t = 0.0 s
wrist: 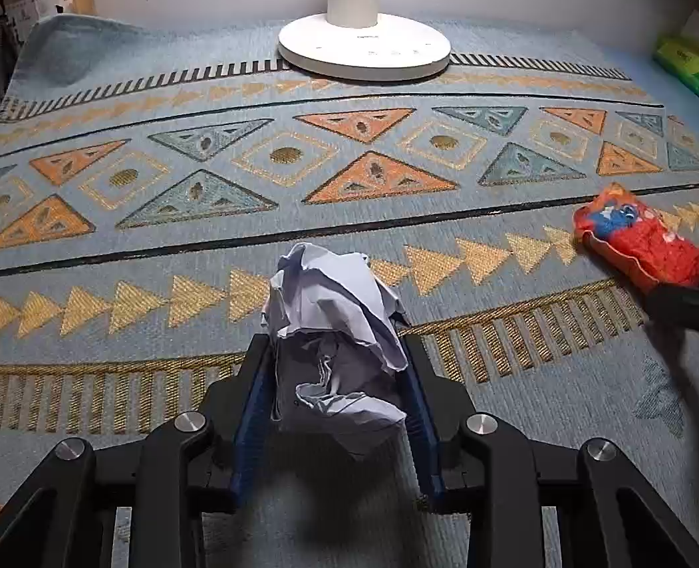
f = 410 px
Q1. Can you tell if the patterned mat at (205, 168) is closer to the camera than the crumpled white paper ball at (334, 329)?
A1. no

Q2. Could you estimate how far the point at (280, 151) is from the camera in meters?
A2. 0.228 metres

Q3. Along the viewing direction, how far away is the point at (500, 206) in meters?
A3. 0.208 metres

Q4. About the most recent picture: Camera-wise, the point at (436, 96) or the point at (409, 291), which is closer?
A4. the point at (409, 291)

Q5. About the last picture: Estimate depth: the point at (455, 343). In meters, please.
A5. 0.158 metres

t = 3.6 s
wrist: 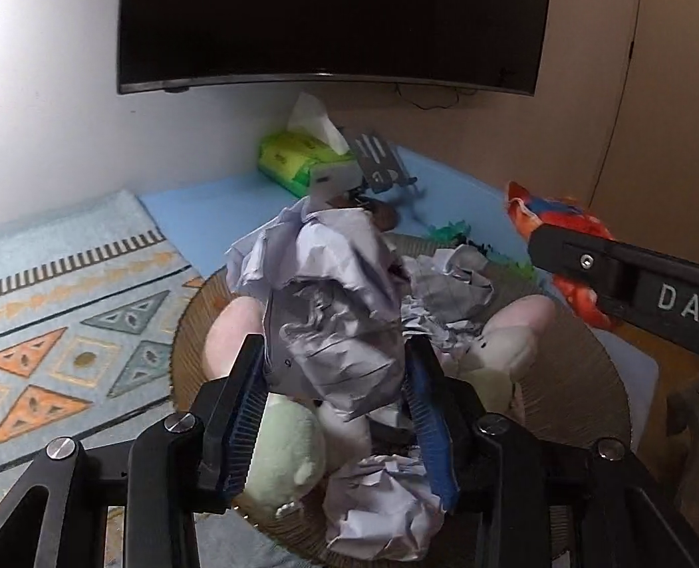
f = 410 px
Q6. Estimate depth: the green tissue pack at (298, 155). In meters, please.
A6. 0.507 metres

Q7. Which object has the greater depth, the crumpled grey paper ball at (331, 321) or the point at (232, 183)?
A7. the point at (232, 183)

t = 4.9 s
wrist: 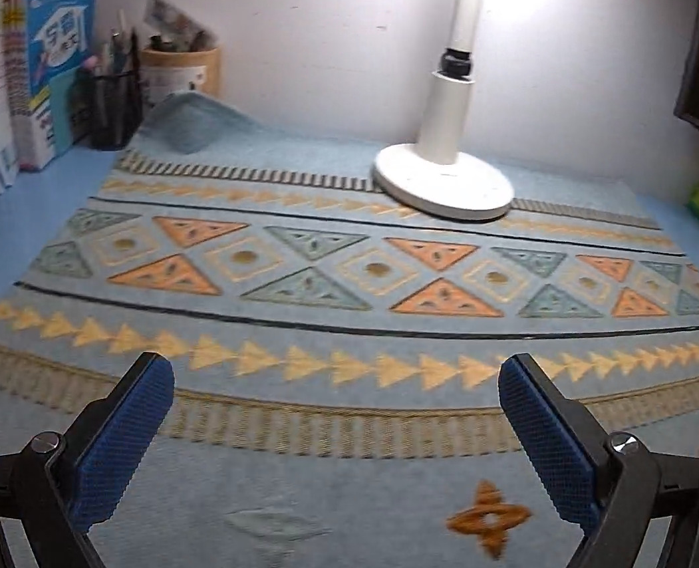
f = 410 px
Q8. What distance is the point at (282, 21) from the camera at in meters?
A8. 0.398 metres

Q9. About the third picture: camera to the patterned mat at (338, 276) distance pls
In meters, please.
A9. 0.294 metres

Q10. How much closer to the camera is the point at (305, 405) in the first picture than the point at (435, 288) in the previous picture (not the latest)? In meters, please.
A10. 0.163 metres

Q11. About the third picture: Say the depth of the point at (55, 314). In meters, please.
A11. 0.219 metres

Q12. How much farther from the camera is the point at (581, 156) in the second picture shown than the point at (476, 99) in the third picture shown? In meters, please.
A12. 1.221 metres

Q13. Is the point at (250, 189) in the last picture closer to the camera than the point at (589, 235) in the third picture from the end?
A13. no

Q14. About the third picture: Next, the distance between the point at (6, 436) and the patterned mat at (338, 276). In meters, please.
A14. 0.243 metres

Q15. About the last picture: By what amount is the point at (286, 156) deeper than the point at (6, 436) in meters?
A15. 0.288 metres

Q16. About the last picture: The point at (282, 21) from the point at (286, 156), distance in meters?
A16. 0.165 metres

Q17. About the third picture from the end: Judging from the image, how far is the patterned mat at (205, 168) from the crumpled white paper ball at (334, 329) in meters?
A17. 0.156 metres

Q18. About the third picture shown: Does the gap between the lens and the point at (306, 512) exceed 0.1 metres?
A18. yes

